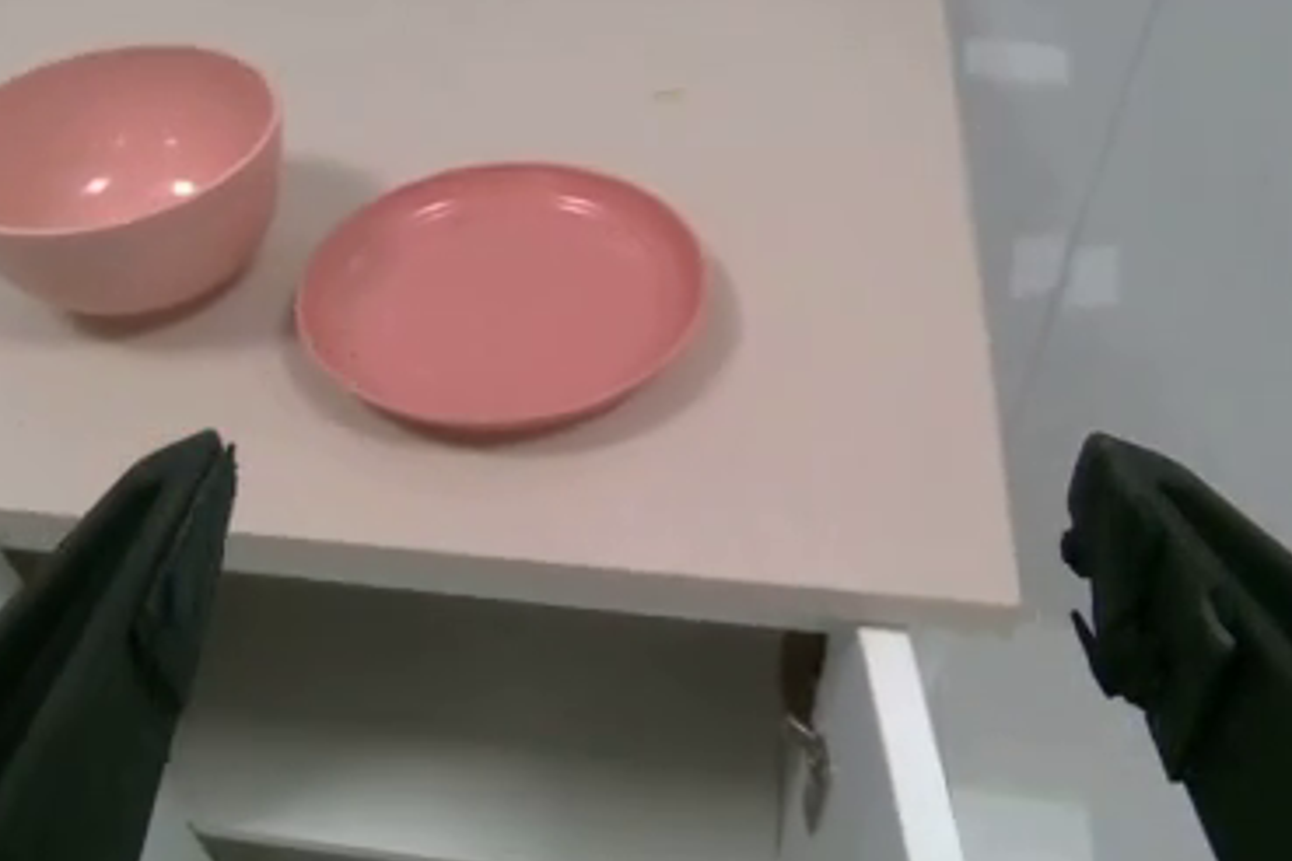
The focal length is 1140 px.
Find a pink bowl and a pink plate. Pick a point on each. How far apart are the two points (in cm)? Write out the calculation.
Pink bowl: at (103, 169), depth ≈ 52.4 cm
Pink plate: at (498, 302), depth ≈ 49.1 cm
Gap across the image ≈ 19.7 cm
Depth gap = 52.4 - 49.1 = 3.3 cm
Total distance = sqrt(gap across the image^2 + depth gap^2) = sqrt(19.7^2 + 3.3^2) = 20.0 cm
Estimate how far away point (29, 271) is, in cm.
43.0
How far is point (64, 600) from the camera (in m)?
0.097
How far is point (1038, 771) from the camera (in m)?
1.112
